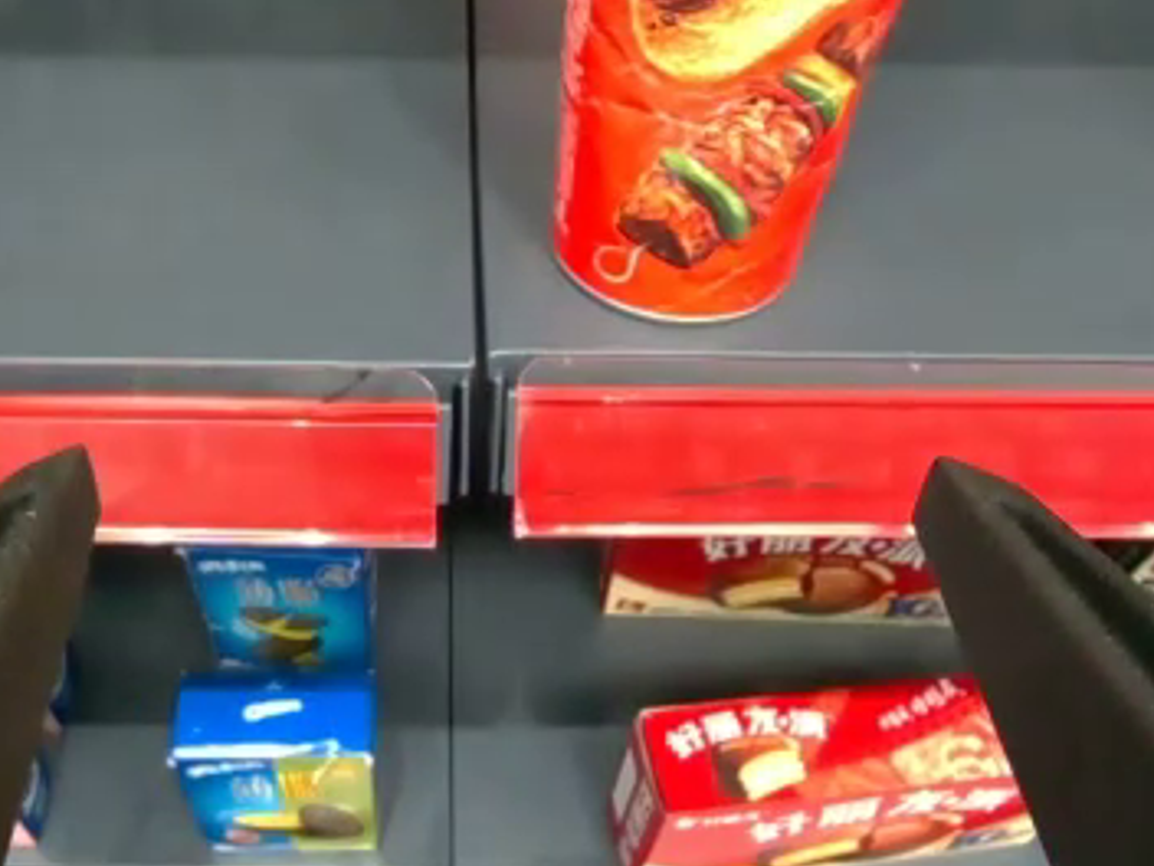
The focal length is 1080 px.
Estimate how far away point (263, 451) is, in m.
0.267
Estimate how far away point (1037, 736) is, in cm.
9.9
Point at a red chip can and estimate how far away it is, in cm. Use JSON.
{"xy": [726, 96], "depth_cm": 22.3}
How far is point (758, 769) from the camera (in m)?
0.507
